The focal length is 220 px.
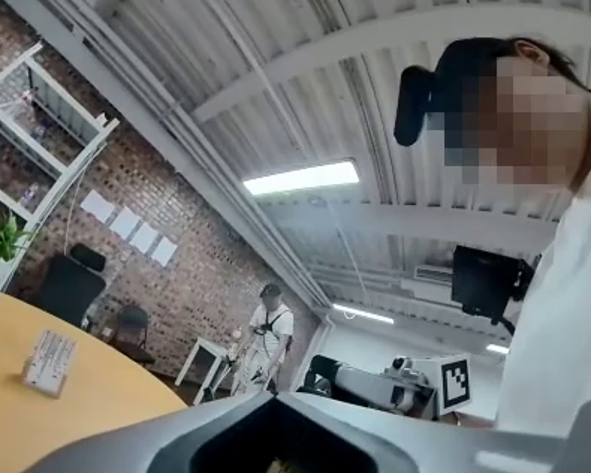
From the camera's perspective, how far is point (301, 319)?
4607 millimetres

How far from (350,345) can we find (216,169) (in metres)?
4.28

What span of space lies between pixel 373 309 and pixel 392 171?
127.48 inches

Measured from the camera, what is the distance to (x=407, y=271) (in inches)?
133.00

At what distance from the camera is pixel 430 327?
3919 mm

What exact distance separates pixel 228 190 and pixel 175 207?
0.69 m

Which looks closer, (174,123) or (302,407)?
(302,407)

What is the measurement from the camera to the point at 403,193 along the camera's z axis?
2.40m

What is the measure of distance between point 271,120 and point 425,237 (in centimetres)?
197.6

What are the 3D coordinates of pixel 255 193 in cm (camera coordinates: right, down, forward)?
(-42.9, -46.9, 243.8)

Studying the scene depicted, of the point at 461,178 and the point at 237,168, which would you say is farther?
the point at 237,168

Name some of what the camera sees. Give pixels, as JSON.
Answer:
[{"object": "card stand", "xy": [51, 361]}, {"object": "person", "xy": [270, 334]}]

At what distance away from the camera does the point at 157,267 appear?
2.37 meters

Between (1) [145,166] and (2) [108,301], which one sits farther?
(1) [145,166]

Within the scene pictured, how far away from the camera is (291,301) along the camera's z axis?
4325 millimetres

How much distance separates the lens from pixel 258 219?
317.1cm

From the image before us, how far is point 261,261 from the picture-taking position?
12.644 feet

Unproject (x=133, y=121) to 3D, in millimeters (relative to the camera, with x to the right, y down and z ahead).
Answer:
(-1717, -1348, 2070)
